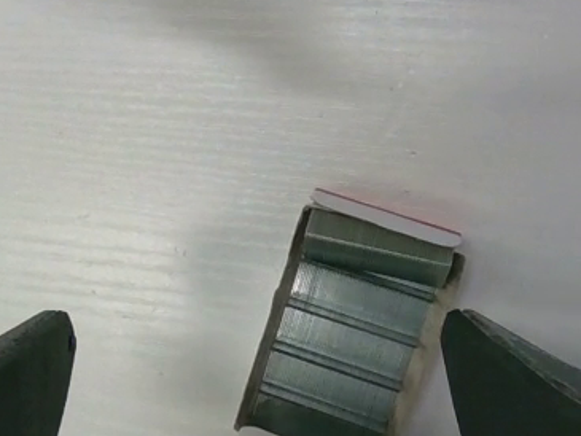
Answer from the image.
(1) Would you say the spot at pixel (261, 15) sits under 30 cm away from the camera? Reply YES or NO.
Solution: YES
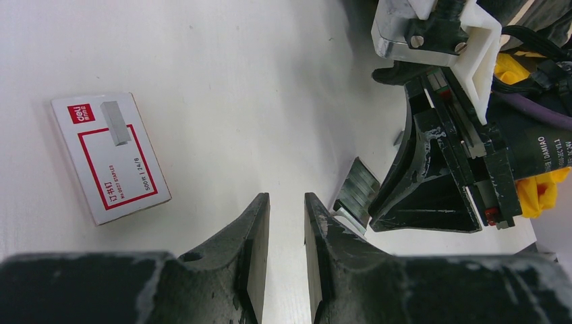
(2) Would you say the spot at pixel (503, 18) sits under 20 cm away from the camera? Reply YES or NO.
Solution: NO
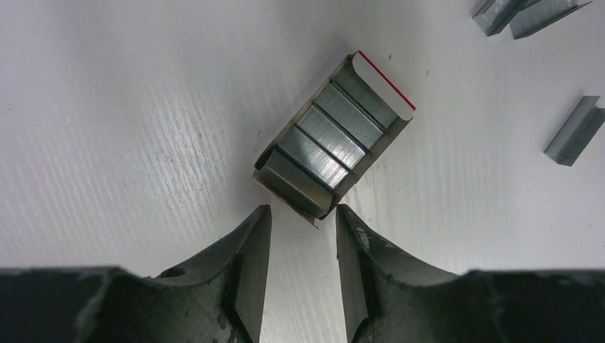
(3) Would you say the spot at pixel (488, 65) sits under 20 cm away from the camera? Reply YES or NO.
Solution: YES
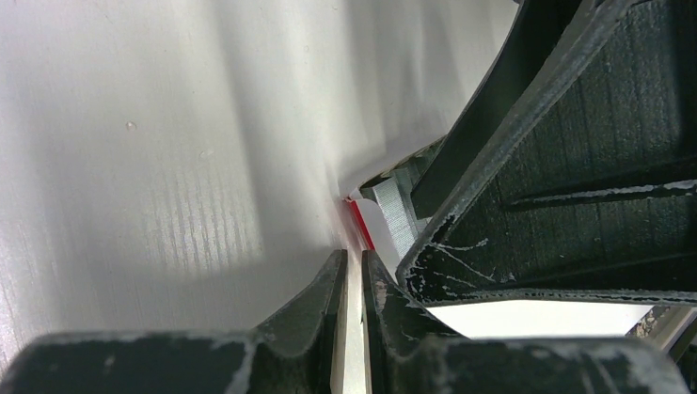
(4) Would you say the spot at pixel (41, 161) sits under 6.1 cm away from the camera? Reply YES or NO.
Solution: NO
